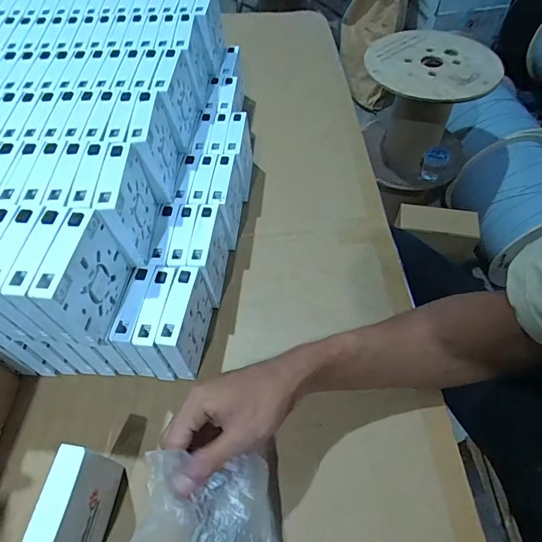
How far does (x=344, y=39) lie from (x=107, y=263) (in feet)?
6.407

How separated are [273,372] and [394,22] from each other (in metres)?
1.908

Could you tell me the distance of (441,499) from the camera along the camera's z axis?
0.346 metres

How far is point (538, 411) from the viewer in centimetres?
51.0

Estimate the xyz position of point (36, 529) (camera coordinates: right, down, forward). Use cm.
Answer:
(-16.3, 17.9, 27.7)

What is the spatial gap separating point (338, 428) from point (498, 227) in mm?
999

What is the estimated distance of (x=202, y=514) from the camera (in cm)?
30.0

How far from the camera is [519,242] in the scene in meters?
1.095

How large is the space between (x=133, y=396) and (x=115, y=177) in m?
0.221

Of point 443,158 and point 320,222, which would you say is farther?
point 443,158

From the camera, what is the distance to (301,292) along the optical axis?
478 mm

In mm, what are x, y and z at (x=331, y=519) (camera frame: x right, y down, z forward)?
(51, 212, 341)

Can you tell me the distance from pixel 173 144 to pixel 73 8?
26.3cm

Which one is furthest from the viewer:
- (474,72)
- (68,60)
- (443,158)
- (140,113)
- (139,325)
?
(443,158)

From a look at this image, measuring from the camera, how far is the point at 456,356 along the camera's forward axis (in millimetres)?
368

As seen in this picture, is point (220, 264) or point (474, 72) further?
point (474, 72)

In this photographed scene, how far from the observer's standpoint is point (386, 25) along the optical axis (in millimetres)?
1724

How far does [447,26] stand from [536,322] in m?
1.662

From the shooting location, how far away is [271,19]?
85.2 cm

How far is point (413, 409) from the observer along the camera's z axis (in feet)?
1.271

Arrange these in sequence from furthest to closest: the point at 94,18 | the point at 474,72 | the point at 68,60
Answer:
the point at 474,72 > the point at 94,18 > the point at 68,60

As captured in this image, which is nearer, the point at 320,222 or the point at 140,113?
the point at 140,113

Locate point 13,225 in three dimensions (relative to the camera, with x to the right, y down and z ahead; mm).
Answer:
(-208, -37, 322)
